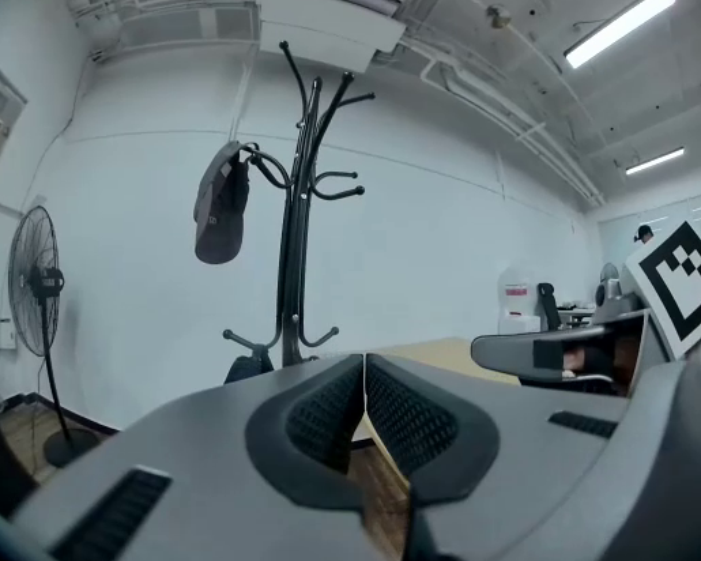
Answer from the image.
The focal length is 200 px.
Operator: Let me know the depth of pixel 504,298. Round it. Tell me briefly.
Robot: Measured from the camera, pixel 504,298 is 1.7 meters away.
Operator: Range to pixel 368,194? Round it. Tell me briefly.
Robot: The distance from the camera to pixel 368,194 is 1.4 meters.
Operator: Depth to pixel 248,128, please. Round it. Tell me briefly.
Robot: Pixel 248,128 lies at roughly 1.1 meters from the camera.
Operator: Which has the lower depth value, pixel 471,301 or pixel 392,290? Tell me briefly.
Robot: From the camera's viewpoint, the closer of pixel 471,301 and pixel 392,290 is pixel 392,290.
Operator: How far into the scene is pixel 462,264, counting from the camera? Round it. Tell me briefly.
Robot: The estimated depth of pixel 462,264 from the camera is 1.6 meters.
